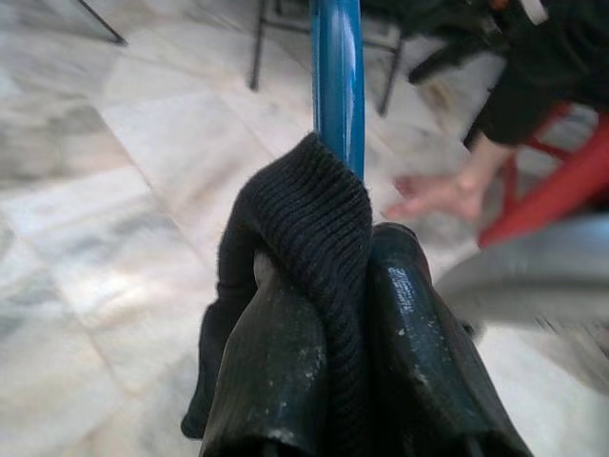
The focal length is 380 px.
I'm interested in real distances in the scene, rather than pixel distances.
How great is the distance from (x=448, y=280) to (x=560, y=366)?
66.2cm

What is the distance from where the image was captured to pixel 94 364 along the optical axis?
29.26 inches

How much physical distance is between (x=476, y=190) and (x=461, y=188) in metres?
0.03

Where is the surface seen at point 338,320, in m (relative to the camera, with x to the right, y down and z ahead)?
(0.006, 0.015, 0.062)

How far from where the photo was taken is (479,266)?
0.40m

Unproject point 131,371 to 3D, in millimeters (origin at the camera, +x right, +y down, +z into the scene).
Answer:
(-336, 281, 745)

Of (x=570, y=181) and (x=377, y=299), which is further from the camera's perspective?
(x=570, y=181)

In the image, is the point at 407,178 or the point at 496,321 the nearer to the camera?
the point at 496,321

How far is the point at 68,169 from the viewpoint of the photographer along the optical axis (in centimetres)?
94.7

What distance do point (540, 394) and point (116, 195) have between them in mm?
1089

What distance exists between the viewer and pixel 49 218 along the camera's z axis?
882mm

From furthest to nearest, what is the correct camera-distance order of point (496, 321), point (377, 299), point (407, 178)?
1. point (407, 178)
2. point (496, 321)
3. point (377, 299)

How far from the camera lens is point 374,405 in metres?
0.06

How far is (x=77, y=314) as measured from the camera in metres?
0.79

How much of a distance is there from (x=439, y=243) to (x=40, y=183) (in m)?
1.00

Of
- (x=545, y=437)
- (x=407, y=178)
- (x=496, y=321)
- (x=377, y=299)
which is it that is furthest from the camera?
(x=407, y=178)

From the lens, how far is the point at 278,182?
7.4 cm

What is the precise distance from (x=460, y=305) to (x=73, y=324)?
2.430ft

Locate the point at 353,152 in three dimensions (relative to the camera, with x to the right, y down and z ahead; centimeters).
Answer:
(1.1, -1.7, 8.7)

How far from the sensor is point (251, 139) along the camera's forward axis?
3.481 ft

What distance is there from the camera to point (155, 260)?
2.834 feet

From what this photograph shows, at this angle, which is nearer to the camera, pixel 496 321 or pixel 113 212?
pixel 496 321
